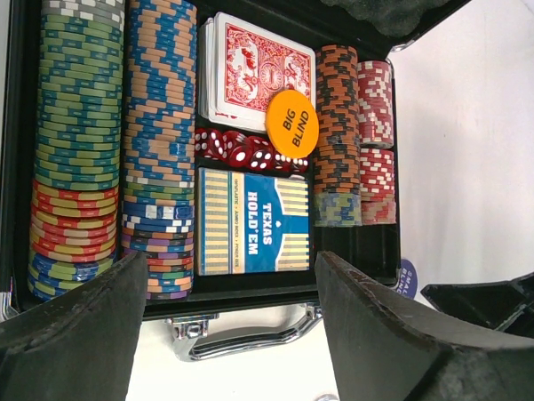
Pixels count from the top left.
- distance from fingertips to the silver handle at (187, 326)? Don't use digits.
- Three inches.
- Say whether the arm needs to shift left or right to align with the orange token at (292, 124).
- Right.
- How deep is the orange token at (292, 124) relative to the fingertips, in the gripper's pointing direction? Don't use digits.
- Five inches.
